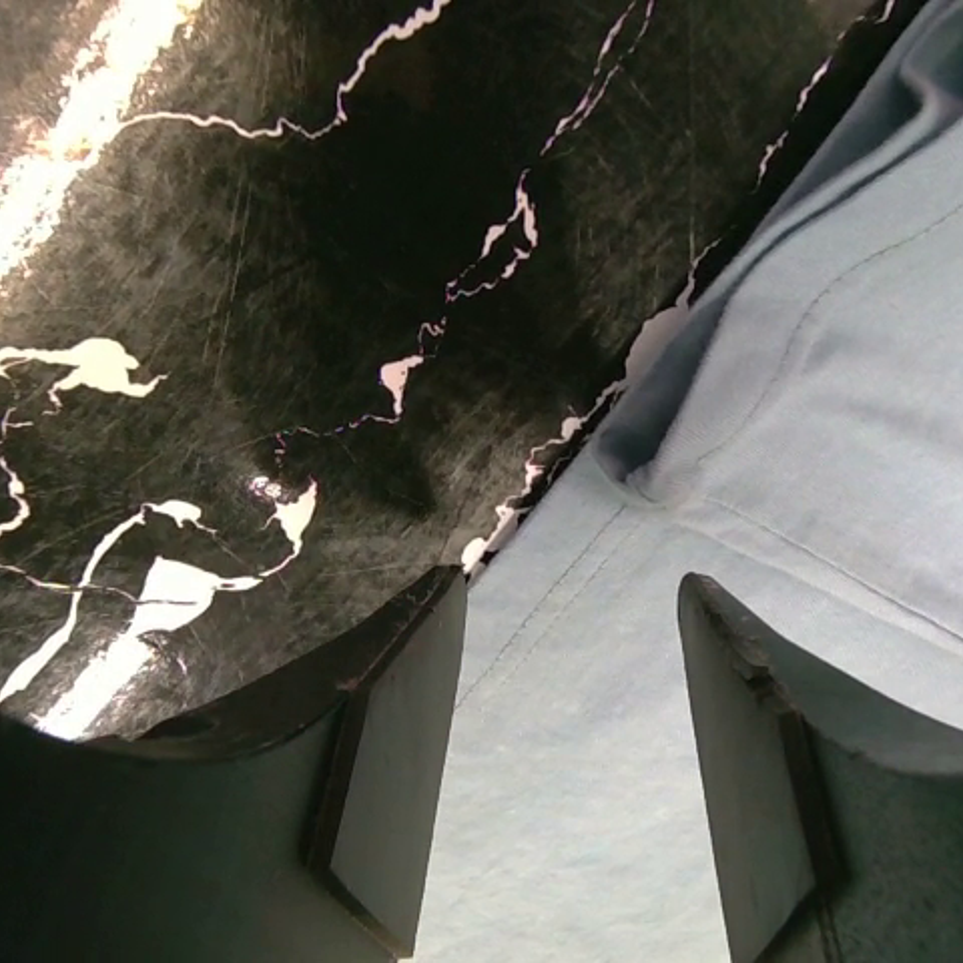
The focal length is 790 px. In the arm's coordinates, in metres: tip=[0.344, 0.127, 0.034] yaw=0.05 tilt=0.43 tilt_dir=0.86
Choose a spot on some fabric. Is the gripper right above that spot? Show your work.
Fabric: at (927, 430)
Going straight down, the gripper lands at: (543, 531)
Gap right in the image ≈ 0.090 m
Gap up in the image ≈ 0.014 m
Image right, in the arm's axes = (cos(yaw), sin(yaw)) = (cos(0.05), sin(0.05)) = (0.999, 0.050)
Image up, in the arm's axes = (-sin(yaw), cos(yaw)) = (-0.050, 0.999)
Move = gap right × image right + gap up × image up = 0.090 × (0.999, 0.050) + 0.014 × (-0.050, 0.999) = (0.089, 0.018) m
Target = tip + move = (0.344, 0.127) + (0.089, 0.018) = (0.433, 0.145) m
Length of the move = √(0.089² + 0.018²) = 0.091 m
Lined up (within 0.02 m)? 0.091 ≥ 0.02, so no
